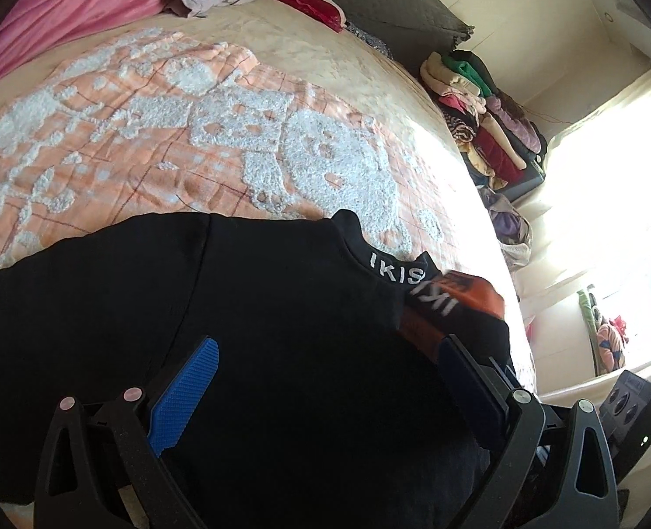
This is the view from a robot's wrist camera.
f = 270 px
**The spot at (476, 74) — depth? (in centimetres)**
The camera is 113cm from the spot at (476, 74).

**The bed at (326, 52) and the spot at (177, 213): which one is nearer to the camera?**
Pretty sure it's the spot at (177, 213).

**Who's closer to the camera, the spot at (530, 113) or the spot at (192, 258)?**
The spot at (192, 258), it seems.

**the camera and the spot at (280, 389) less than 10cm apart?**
no

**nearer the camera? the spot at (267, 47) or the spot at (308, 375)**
The spot at (308, 375), by the look of it.

